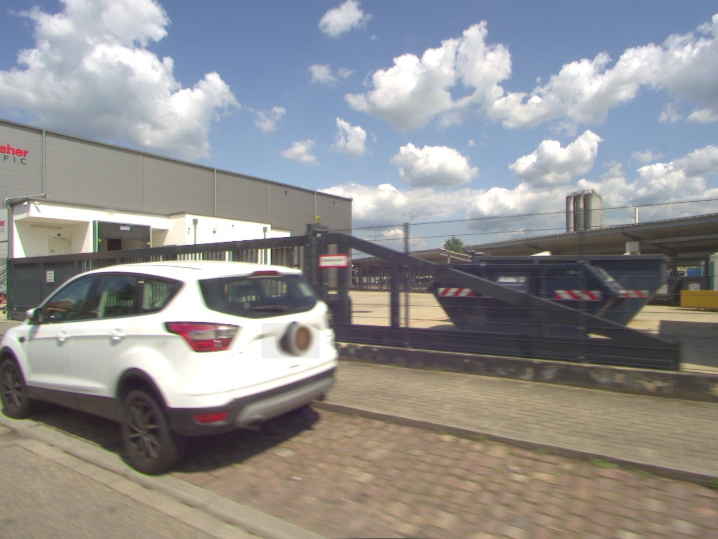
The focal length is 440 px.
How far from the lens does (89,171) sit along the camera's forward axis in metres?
31.0

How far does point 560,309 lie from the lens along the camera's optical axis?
18.9 ft

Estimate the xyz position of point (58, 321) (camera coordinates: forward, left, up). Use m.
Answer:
(4.63, 3.03, -0.51)

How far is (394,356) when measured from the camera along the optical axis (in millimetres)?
6790

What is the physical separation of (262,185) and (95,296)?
3928 centimetres

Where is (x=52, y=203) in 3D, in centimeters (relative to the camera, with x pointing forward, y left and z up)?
(2657, 1767, 365)

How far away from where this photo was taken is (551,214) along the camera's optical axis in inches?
221

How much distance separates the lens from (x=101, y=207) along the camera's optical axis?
93.5 ft

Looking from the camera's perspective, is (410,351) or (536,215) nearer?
(536,215)

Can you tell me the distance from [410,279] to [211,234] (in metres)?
27.8

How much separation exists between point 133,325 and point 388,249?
421 cm

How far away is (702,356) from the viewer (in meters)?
6.78

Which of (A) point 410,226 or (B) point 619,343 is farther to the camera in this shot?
(A) point 410,226

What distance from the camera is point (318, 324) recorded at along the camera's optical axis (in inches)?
164

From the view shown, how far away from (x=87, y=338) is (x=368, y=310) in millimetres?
12629

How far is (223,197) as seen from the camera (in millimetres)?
39013

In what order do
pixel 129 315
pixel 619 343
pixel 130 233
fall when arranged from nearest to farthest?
pixel 129 315, pixel 619 343, pixel 130 233

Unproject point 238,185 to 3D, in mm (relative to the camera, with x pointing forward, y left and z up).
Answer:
(40265, 10713, 7206)

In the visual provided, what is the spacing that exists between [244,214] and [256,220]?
1344 mm

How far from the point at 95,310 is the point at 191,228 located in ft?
92.3

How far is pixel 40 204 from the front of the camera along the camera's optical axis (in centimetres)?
2610

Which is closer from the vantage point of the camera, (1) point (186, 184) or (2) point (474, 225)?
(2) point (474, 225)

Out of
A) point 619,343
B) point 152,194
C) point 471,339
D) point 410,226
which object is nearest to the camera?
point 619,343
